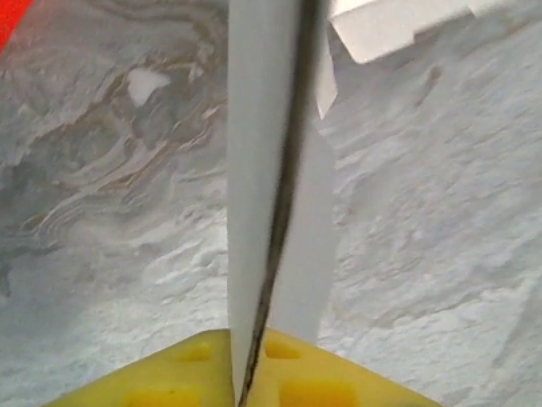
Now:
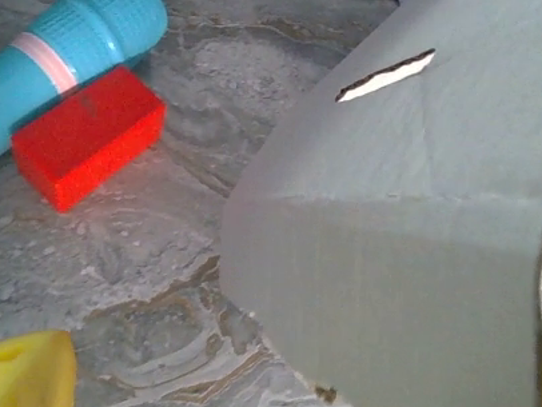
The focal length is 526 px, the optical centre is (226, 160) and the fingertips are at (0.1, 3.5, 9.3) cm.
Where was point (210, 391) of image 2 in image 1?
[132, 179]
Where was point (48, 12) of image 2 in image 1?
out of view
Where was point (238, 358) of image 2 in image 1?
[150, 152]
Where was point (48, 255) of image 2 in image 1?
out of view
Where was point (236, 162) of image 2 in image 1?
out of view
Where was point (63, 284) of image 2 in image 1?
[8, 123]
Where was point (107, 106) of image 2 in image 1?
out of view
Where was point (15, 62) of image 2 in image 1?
out of view
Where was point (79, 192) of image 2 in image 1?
out of view
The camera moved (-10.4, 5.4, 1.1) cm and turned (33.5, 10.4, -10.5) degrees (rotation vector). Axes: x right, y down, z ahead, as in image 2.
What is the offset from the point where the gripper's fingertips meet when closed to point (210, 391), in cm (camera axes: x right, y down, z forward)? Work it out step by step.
Same point in image 1: (132, 179)
Lens distortion: small
Without the rotation = (132, 179) rotated by (-33.5, -10.4, 10.5) degrees = (-44, 511)
Shift in x = -44 - 210 = -254 px
Pixels from centre = -44 - 226 = -270 px
Depth = (focal length * move right - pixels from centre * move ahead) / shift = (526 * (-10.4) - (-270) * 1.1) / (-254) = (-5470.4 - (-297)) / (-254) = -5173.4 / (-254) = 20.4 cm
Right of the camera = (x - centre x) * depth / focal length = (210 - 226) * 20.4 / 526 = -0.6 cm
Down from the camera = (y - centre y) * depth / focal length = (391 - 160) * 20.4 / 526 = 9.0 cm
Offset = (right, down, depth) - fingertips = (-0.6, 9.0, 20.4) - (0.1, 3.5, 9.3) = (-0.7, 5.5, 11.1) cm
Between the fingers? no
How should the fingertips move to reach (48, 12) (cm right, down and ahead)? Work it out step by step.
Same point in image 1: out of view, so can't triangulate
Depth by eye ≈ 22.8 cm
Right of the camera = (x - centre x) * depth / focal length = (48 - 226) * 22.8 / 526 = -7.7 cm
Down from the camera = (y - centre y) * depth / focal length = (12 - 160) * 22.8 / 526 = -6.4 cm
Offset = (right, down, depth) - fingertips = (-7.7, -6.4, 22.8) - (0.1, 3.5, 9.3) = (-7.8, -9.9, 13.5) cm
Between the fingers? no
